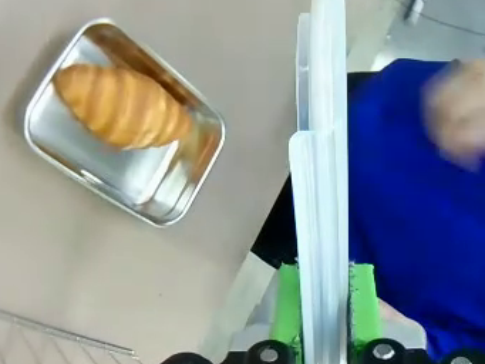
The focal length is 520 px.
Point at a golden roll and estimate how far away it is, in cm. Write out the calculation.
Pixel: (118, 104)
Endpoints: (94, 134), (146, 76)
Apparent span = √((146 - 94)² + (134 - 76)²) = 78 px
True span ≈ 7.0 cm
Depth = focal length · true span / apparent span = 520 · 7.0 / 78 = 46.7 cm
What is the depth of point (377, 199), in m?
0.614
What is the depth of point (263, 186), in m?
0.635
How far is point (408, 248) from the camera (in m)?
0.574
